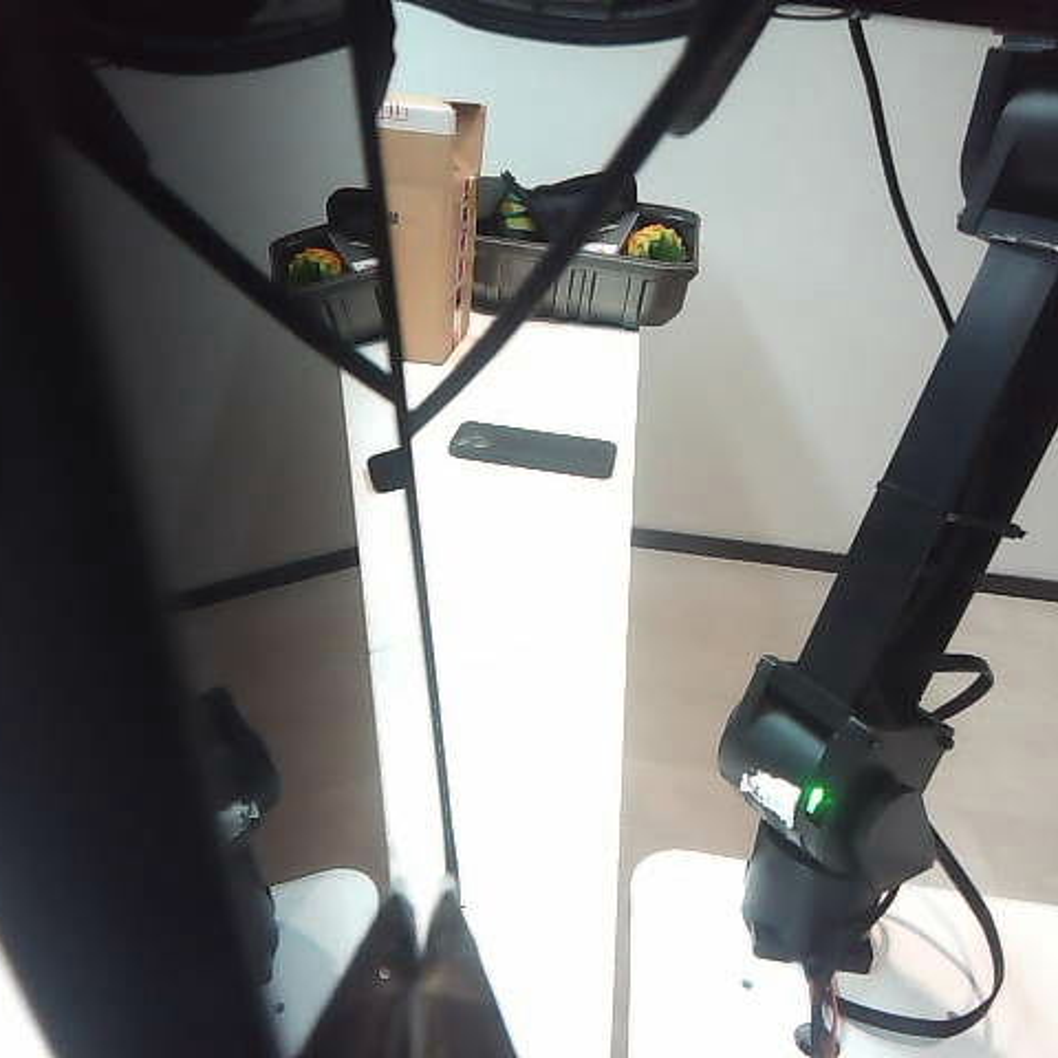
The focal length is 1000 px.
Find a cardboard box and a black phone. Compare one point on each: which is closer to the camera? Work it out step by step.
Cardboard box: pixel (433, 137), depth: about 113.7 cm
Black phone: pixel (512, 446), depth: about 99.9 cm
Comparison: 99.9 < 113.7
Closer to the camera: black phone
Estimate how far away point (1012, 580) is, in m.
2.212
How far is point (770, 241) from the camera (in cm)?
199.4
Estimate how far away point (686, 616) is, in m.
2.146
